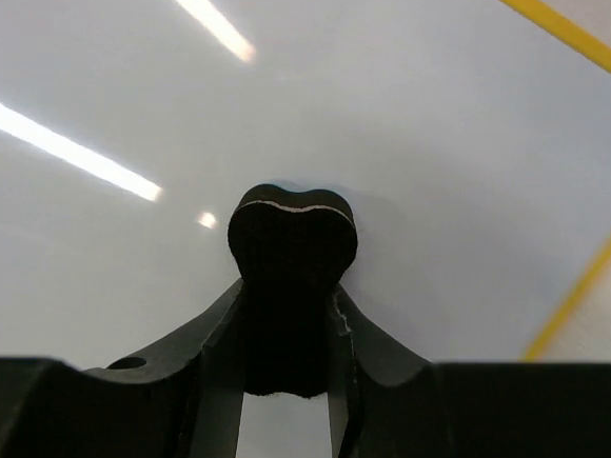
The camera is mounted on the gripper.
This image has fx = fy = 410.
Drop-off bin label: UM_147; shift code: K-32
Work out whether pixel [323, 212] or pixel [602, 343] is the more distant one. Pixel [602, 343]
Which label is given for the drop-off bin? The drop-off bin label is UM_147.
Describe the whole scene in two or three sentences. A dark gripper reaches in from the bottom of the picture, with a dark, rounded item between its jaws. Behind it is a pale, glossy surface with bright light reflections on the left. Yellow strips run along parts of the right side.
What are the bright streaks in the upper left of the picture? They are reflections of lights on the glossy surface.
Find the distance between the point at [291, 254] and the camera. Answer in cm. 12 centimeters
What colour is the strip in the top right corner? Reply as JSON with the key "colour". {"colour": "yellow"}
